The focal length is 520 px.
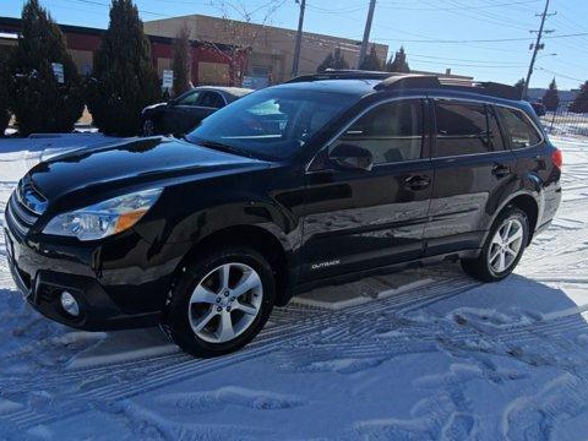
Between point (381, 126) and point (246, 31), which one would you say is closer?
point (381, 126)

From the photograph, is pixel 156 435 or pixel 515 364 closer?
pixel 156 435

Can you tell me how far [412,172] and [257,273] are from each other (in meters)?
1.46

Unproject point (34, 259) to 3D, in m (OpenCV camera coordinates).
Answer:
(-1.45, 0.22, 2.87)

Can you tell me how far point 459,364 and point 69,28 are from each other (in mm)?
34753

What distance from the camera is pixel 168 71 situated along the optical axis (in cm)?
1563

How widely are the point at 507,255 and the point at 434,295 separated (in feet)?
3.40

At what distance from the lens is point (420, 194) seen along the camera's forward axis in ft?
13.1

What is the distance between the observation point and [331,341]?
3.60m

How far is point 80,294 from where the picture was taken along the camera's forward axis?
2763 millimetres

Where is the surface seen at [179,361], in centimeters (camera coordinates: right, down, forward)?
(-70, 87, 318)

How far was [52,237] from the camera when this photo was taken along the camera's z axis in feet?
9.24

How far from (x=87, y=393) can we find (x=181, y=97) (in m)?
10.1

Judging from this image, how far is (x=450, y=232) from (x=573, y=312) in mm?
1256

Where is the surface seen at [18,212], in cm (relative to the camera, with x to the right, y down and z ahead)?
(-170, -5, 317)

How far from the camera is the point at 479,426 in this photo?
2800mm

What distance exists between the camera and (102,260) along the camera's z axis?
8.96ft

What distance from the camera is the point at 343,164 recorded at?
11.2 ft

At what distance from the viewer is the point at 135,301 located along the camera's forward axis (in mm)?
2857

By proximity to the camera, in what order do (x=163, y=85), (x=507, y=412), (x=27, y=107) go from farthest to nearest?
(x=163, y=85) > (x=27, y=107) > (x=507, y=412)

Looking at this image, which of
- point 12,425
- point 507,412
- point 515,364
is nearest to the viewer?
point 12,425

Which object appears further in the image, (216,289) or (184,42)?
(184,42)

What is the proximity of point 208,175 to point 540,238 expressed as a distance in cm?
508
